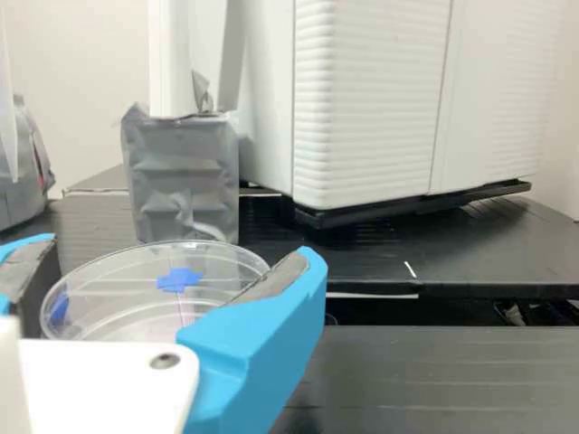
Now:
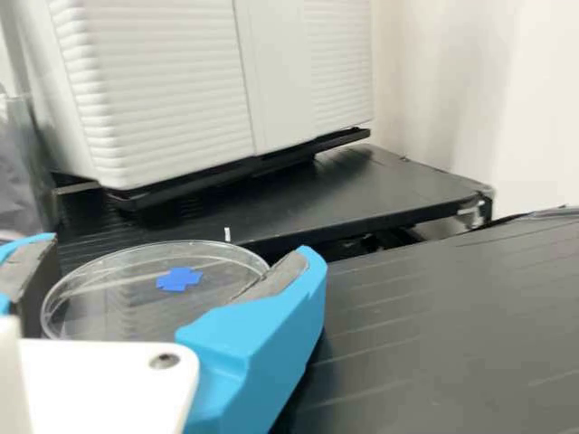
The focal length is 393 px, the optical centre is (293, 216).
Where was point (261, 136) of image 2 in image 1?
[437, 176]
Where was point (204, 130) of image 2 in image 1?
[393, 164]
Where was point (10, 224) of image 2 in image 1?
[215, 221]
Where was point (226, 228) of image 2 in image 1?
[407, 263]
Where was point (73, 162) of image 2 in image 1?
[263, 174]
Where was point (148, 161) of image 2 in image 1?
[345, 186]
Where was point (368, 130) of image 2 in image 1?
[529, 184]
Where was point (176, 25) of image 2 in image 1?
[397, 68]
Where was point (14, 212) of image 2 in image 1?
[219, 212]
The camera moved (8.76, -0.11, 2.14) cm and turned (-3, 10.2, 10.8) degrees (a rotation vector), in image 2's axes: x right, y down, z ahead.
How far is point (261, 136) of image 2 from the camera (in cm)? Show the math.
Match in image 1: (437, 176)
Lens distortion: small
Corrected for the turn = (437, 176) rotated by (3, -10.2, -10.8) degrees = (352, 138)
Parallax in x = 352 − 261 = 91 px
Pixels from centre = 352 − 293 = 59 px
Depth = (focal length × move right − pixels from centre × move ahead) / parallax = (393 × 8.76 − 59 × 2.14) / 91 = (3442.68 − 126.26) / 91 = 3316.42 / 91 = 36.4 cm
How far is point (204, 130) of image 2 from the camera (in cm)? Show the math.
Match in image 1: (393, 164)
Lens distortion: small
Corrected for the turn = (393, 164) rotated by (3, -10.2, -10.8) degrees = (309, 134)
Parallax in x = 309 − 204 = 105 px
Pixels from centre = 309 − 293 = 16 px
Depth = (focal length × move right − pixels from centre × move ahead) / parallax = (393 × 8.76 − 16 × 2.14) / 105 = (3442.68 − 34.24) / 105 = 3408.44 / 105 = 32.5 cm
